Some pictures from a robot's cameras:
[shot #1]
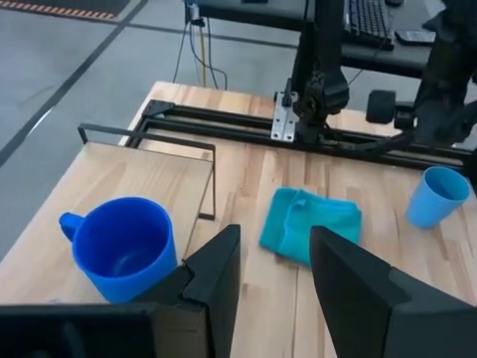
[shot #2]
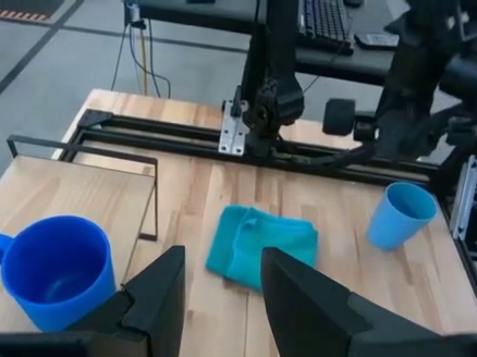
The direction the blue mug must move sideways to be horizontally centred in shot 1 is right.
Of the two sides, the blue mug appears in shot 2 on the left.
